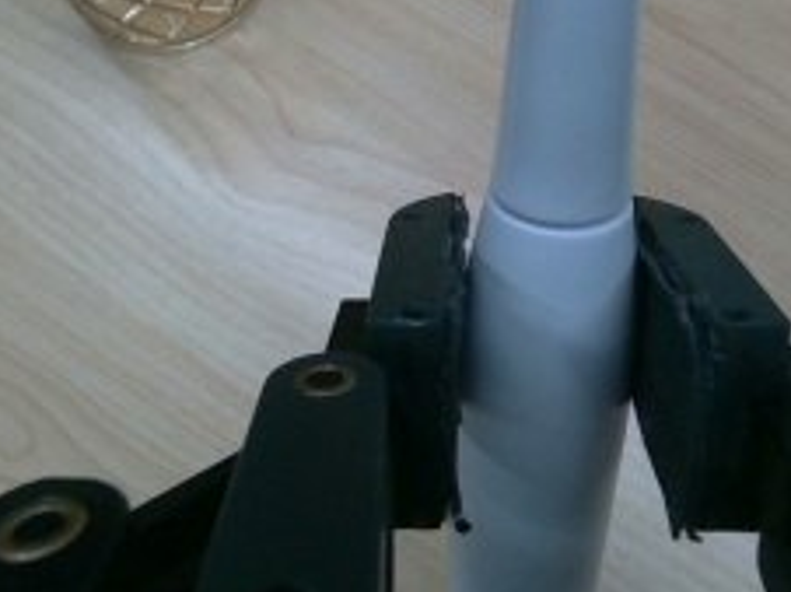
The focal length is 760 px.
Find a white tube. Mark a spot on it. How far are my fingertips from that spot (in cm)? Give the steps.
Where the fingertips would meet: pixel (534, 254), depth: about 11.2 cm
White tube: pixel (544, 369), depth: about 8.8 cm
Ahead = object depth - fingertip depth = 8.8 - 11.2 = -2.4 cm
Right of the fingertips: about -0.1 cm
Down from the fingertips: about 1.2 cm
Total distance = sqrt(ahead^2 + right^2 + down^2) = sqrt((-2.4)^2 + (-0.1)^2 + 1.2^2) = 2.7 cm
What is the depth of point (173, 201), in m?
0.240
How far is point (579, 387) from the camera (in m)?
0.089
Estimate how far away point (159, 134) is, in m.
0.249
